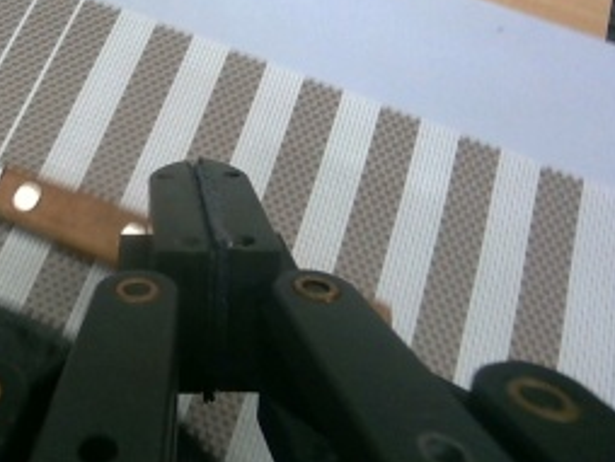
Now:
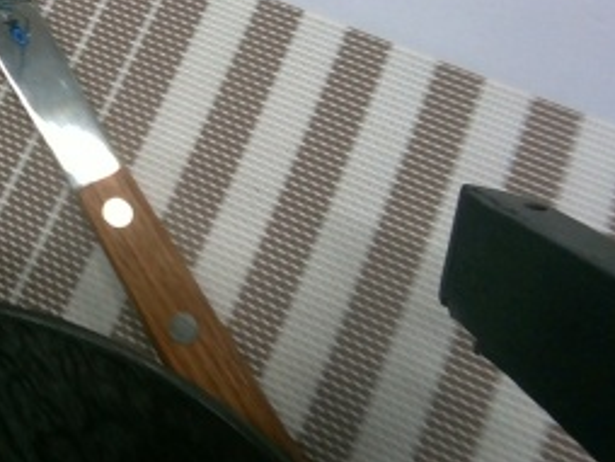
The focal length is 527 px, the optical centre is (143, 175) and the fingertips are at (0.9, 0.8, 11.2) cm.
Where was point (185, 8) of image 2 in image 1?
[92, 32]
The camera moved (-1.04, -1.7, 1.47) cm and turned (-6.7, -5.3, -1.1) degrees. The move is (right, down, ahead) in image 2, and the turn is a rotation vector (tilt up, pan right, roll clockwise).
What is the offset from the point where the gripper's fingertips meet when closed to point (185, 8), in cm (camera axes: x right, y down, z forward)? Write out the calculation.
Same point in image 1: (92, 32)
Lens distortion: small
Corrected for the turn = (92, 32) rotated by (6.7, 5.3, 1.1) degrees = (143, -36)
Parallax in y = -36 - 8 = -44 px
Pixels from centre = -36 - 175 = -211 px
Depth = (focal length · move down - pixels from centre · move ahead) / parallax = (527 · (-1.7) - (-211) · 1.47) / (-44) = (-895.9 - (-310.17)) / (-44) = -585.73 / (-44) = 13.3 cm
Right of the camera = (x - centre x) · depth / focal length = (185 - 143) · 13.3 / 527 = 1.1 cm
Down from the camera = (y - centre y) · depth / focal length = (8 - 175) · 13.3 / 527 = -4.2 cm
Offset = (right, down, depth) - fingertips = (1.1, -4.2, 13.3) - (0.9, 0.8, 11.2) = (0.2, -5.0, 2.1) cm
Would closing now pinch that exact spot? no
